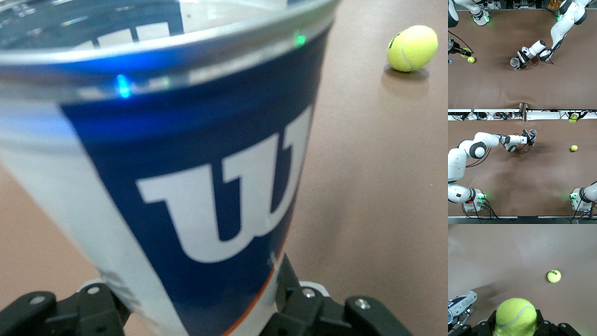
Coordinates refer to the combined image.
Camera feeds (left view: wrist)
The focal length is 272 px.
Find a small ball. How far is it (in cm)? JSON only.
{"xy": [413, 47], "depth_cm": 41.3}
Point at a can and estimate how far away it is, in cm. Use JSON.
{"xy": [197, 161], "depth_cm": 6.4}
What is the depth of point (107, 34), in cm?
14.1
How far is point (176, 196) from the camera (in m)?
0.066
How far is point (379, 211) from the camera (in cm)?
26.0
